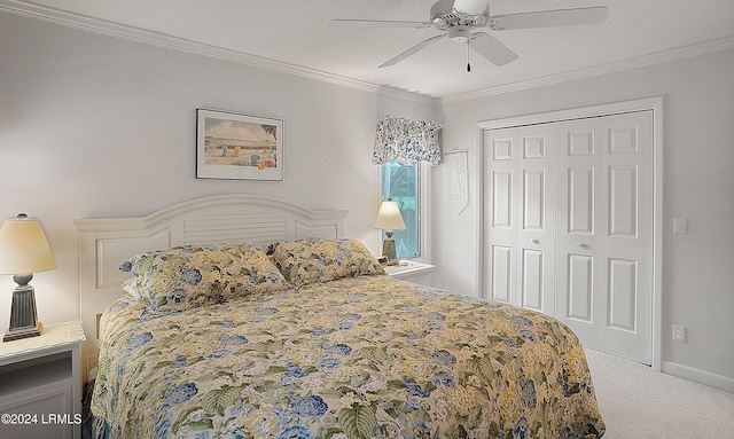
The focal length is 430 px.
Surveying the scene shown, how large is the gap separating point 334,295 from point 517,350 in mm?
1151

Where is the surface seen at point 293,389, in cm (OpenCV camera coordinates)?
(-24, 54, 135)

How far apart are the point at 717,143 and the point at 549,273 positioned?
1.60 metres

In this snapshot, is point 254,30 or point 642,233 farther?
point 642,233

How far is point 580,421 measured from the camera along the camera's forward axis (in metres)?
2.09

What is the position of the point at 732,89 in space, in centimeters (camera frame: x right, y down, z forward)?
(248, -88, 289)

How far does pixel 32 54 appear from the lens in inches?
94.0

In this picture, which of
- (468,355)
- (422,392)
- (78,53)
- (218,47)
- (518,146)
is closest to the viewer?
(422,392)

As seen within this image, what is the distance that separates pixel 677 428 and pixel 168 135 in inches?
143

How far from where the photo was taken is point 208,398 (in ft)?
4.33

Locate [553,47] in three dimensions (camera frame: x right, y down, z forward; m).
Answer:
(1.32, -1.22, 3.02)

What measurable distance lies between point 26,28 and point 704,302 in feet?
15.3

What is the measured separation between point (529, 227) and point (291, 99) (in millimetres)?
2486

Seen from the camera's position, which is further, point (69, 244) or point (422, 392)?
point (69, 244)

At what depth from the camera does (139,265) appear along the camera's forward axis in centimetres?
242

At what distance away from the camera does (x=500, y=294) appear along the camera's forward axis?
4.32 metres

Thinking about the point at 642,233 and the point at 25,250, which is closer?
the point at 25,250

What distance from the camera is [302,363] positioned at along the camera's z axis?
1556 mm

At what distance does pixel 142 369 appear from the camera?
5.20ft

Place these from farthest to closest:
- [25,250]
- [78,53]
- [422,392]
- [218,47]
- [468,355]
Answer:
[218,47], [78,53], [25,250], [468,355], [422,392]

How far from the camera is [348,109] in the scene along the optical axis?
12.8ft

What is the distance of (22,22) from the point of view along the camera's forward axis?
2.36 meters

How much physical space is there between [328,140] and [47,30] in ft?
6.70
